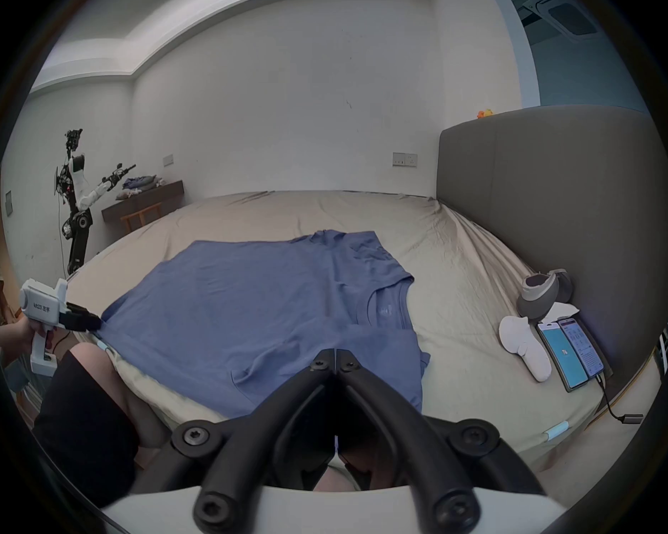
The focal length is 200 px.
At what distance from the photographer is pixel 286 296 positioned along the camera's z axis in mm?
372

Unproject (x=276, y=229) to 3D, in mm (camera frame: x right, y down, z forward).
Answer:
(-205, -133, 695)

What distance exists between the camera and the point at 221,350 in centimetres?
25.4

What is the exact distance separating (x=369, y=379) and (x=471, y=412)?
0.214 metres

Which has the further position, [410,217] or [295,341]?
[410,217]

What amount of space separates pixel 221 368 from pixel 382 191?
4.671 ft

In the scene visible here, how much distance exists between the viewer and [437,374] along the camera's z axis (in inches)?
8.60

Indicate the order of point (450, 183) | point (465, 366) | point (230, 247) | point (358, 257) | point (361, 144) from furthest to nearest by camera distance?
point (361, 144)
point (450, 183)
point (230, 247)
point (358, 257)
point (465, 366)

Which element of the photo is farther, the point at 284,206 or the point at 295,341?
the point at 284,206

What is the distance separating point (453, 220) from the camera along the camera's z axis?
2.611 feet

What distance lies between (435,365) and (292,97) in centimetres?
165.6

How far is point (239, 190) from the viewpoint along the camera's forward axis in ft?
4.939

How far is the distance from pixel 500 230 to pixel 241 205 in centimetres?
131.1

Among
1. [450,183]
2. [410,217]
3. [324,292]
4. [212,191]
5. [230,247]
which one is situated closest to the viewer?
[324,292]

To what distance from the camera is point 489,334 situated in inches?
10.16

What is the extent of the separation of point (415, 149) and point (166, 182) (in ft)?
7.689

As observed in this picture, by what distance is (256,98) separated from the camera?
1.108 m

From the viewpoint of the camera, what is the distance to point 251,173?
1.420 m

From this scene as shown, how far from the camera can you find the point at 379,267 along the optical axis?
44.3 cm

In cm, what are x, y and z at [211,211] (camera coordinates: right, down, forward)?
(-74.0, -33.2, 105.6)

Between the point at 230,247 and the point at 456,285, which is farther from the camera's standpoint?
the point at 230,247

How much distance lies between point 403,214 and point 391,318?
666 mm

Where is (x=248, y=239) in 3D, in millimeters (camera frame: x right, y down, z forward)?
(-284, -93, 631)
